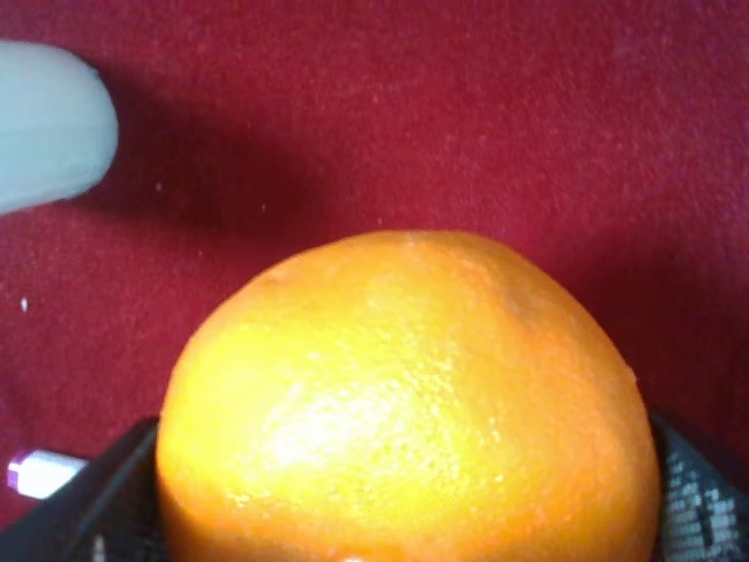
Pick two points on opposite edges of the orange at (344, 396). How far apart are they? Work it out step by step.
Physical size: about 6.8 cm
Opposite edges: (166, 396), (639, 396)
Size in the image = 639 - 166 = 473 px
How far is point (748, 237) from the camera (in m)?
0.221
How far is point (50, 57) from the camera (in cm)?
21.1
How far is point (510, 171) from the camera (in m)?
0.223
